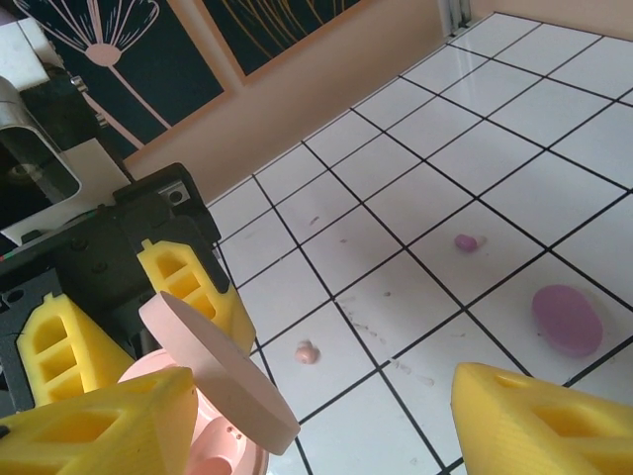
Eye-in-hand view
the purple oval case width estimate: 4 cm
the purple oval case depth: 31 cm
